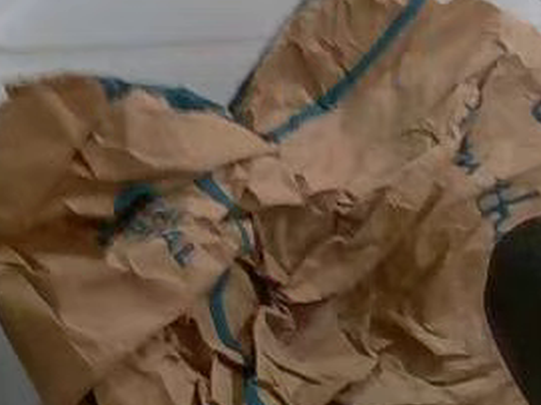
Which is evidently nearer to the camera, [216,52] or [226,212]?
[226,212]

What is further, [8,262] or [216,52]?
[216,52]

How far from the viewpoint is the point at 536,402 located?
96mm

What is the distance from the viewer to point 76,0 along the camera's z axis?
0.572 ft

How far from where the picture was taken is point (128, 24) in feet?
0.581

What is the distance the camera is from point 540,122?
0.148m

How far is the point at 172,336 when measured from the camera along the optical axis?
3.86 inches

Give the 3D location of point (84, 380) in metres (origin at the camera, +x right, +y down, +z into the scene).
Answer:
(-0.020, 0.019, 0.087)

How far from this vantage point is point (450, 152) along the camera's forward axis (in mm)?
136

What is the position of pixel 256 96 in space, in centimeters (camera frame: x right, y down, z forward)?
(-0.3, -1.9, 14.4)

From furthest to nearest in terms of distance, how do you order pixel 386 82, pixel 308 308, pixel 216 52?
pixel 216 52 > pixel 386 82 > pixel 308 308

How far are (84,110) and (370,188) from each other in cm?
4.8

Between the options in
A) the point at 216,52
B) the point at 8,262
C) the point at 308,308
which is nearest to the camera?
the point at 8,262

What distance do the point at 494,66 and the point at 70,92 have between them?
8.3cm

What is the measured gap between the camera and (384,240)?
0.125m

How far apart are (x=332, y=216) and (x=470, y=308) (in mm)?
25

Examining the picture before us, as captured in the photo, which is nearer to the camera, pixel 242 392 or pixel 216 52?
pixel 242 392

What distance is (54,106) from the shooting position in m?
0.098

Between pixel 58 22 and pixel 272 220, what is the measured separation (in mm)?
80

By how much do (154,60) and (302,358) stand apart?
0.278 ft

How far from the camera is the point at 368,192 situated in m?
0.126

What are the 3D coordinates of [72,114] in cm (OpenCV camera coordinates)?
(-2.5, -1.1, 9.9)

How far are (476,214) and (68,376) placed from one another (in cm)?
7.1
